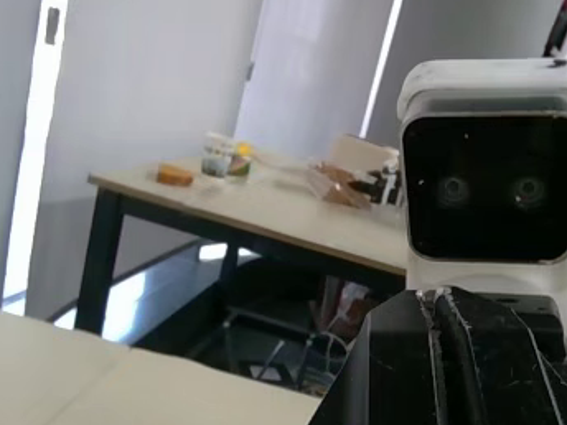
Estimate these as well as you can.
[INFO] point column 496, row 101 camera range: 0.142m
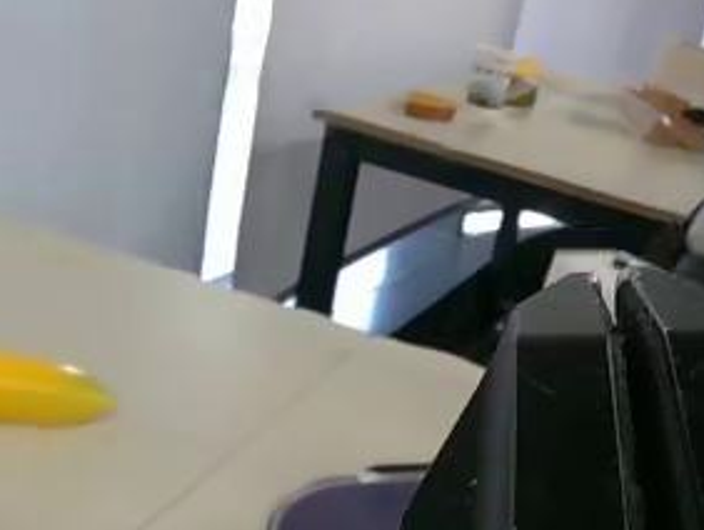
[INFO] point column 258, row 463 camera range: 0.545m
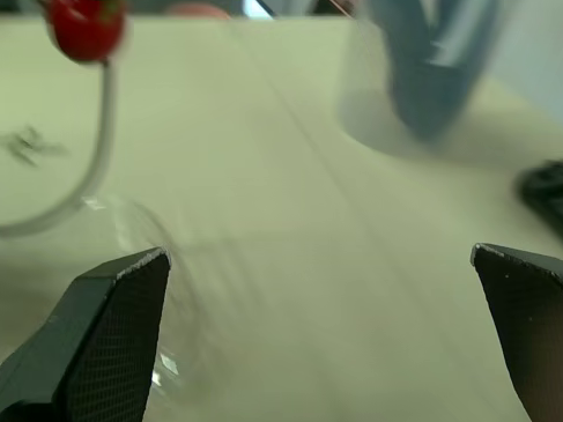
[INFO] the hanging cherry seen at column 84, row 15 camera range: 0.158m
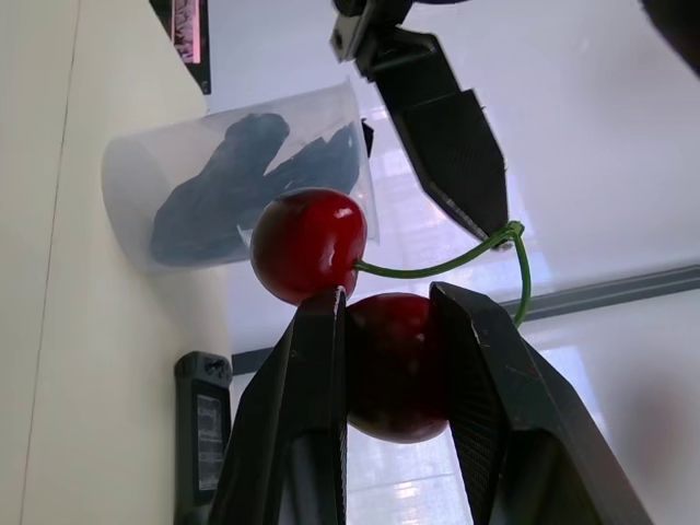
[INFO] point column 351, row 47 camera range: 0.152m
